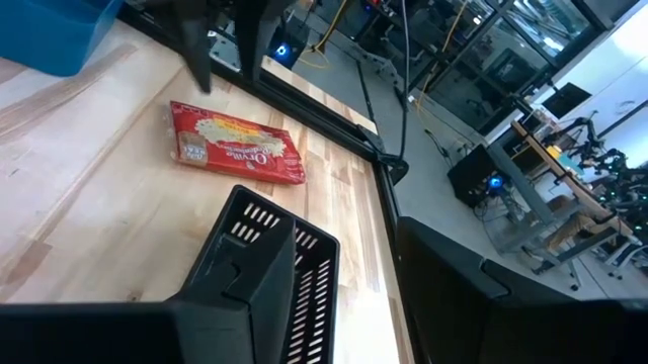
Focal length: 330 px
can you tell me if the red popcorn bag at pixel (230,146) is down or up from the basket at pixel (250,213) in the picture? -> up
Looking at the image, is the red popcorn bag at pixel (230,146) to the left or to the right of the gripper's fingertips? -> left
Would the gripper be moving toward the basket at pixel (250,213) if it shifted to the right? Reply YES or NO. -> NO
